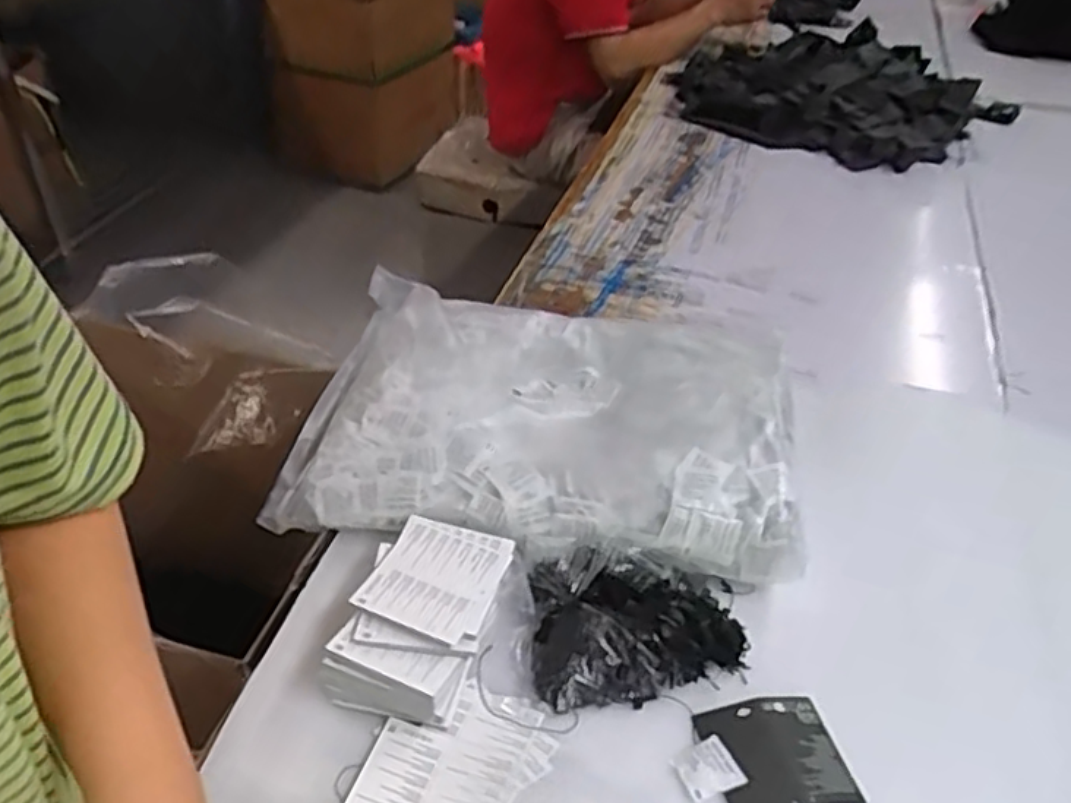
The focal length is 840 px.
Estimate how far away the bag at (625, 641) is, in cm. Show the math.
Opposite edges: (528, 642), (749, 642)
Physical size ≈ 17.5 cm
Size in the image = 749 − 528 = 221 px
Distance from the camera = focal length × physical size ÷ size in the image = 840 × 17.5 ÷ 221 = 66.5 cm
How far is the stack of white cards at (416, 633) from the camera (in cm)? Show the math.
Opposite edges: (451, 524), (375, 714)
Physical size ≈ 15.7 cm
Size in the image = √((451 − 375)² + (714 − 524)²) = 205 px
Distance from the camera = focal length × physical size ÷ size in the image = 840 × 15.7 ÷ 205 = 64.3 cm
